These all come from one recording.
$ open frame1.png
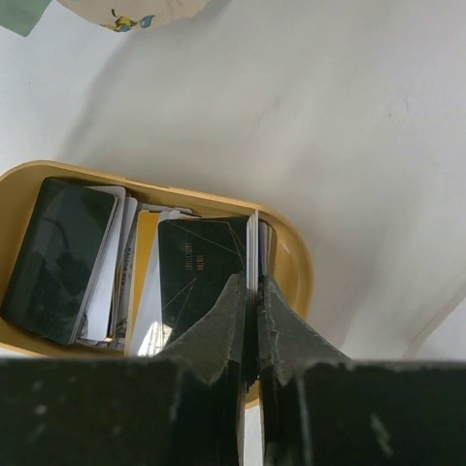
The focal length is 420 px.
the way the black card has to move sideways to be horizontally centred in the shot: right.
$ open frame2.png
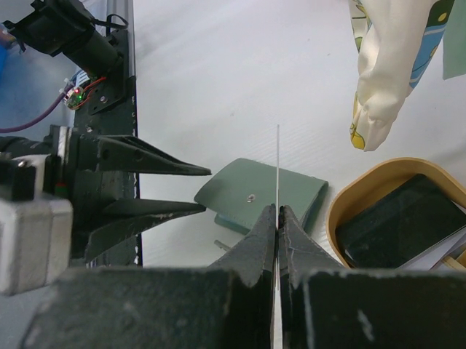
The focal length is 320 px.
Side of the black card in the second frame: right.
